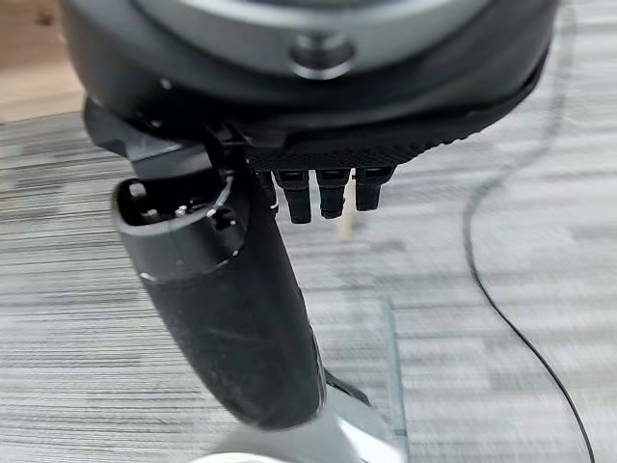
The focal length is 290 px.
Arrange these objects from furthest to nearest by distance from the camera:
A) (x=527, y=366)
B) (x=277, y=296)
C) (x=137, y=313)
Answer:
(x=137, y=313) → (x=527, y=366) → (x=277, y=296)

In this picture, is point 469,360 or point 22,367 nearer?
point 469,360

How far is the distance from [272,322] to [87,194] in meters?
0.788

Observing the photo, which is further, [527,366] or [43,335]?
[43,335]

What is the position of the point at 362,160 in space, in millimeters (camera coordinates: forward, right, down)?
(75, 14, -21)

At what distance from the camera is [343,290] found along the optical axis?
1.823 ft

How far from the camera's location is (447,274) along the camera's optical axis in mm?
544

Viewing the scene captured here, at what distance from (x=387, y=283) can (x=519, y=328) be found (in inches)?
9.25

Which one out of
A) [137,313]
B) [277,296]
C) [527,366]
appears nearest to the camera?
[277,296]

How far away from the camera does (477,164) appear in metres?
0.588

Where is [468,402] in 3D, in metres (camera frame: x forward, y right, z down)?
(0.496, 0.271, 0.273)

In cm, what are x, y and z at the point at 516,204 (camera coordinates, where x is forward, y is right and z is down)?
(56.2, 39.9, -7.0)

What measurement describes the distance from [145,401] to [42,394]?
231mm

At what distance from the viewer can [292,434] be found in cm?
20.3

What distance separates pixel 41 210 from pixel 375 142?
2.883 feet

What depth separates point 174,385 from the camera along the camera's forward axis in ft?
1.855

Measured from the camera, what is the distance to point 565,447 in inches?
18.39

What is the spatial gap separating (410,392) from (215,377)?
525 millimetres

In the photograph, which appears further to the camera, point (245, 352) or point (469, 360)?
point (469, 360)

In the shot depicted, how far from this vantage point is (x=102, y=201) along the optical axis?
0.663m

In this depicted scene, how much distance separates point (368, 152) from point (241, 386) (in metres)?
0.069

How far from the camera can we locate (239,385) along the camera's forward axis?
0.079m

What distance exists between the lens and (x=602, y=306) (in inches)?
19.96
